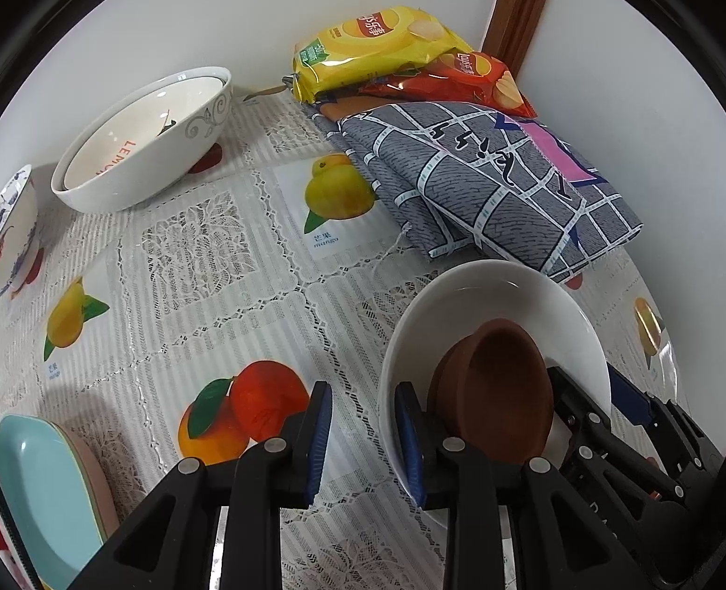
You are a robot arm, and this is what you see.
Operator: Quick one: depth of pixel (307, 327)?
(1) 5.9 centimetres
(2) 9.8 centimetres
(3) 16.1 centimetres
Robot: 3
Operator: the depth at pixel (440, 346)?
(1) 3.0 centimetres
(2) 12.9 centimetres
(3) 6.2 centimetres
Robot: 2
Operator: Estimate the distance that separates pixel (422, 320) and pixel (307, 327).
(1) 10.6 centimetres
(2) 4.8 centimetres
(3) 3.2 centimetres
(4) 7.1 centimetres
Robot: 4
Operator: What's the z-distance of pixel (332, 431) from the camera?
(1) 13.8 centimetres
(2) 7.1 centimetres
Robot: 1
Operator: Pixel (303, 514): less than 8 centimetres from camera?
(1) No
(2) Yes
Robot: 1
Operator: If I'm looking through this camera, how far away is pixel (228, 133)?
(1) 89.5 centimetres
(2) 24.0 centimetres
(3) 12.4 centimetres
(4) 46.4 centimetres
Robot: 2
